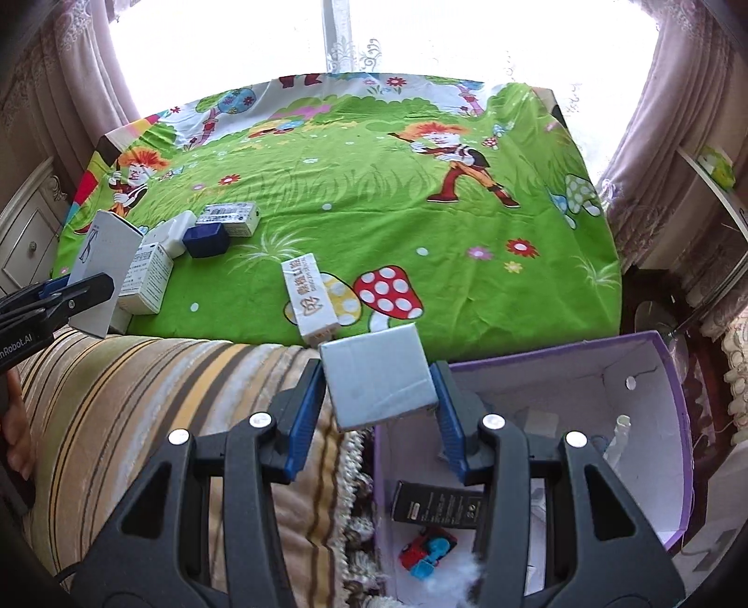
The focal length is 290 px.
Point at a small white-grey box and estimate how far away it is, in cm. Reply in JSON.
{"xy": [377, 377], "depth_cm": 10.4}
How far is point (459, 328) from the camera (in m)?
0.22
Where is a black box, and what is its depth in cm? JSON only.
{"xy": [437, 509], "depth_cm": 19.2}
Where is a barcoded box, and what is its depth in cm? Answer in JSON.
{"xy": [229, 218], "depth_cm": 27.5}
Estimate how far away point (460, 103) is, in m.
0.50
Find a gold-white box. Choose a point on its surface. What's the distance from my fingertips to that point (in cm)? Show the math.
Where the fingertips would meet: at (381, 369), depth ≈ 12.9 cm
Gold-white box: at (312, 299), depth ≈ 22.3 cm
Forward = object depth - fingertip depth = 22.3 - 12.9 = 9.4 cm
Right of the fingertips ≈ -5.3 cm
Down from the fingertips ≈ -3.0 cm
Total distance = sqrt(forward^2 + right^2 + down^2) = sqrt(9.4^2 + (-5.3)^2 + (-3.0)^2) = 11.2 cm
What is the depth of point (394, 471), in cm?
24.3
